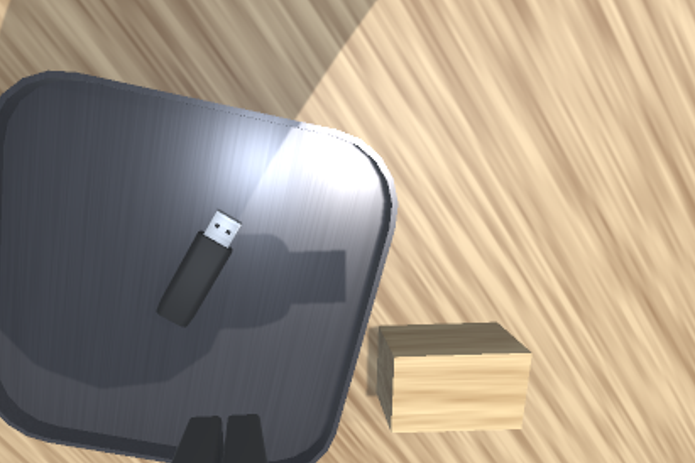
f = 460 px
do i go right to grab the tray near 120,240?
No

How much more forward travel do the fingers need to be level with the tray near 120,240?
12.0 cm

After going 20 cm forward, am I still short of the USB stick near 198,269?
No

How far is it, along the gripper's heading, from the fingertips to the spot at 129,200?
12.0 cm

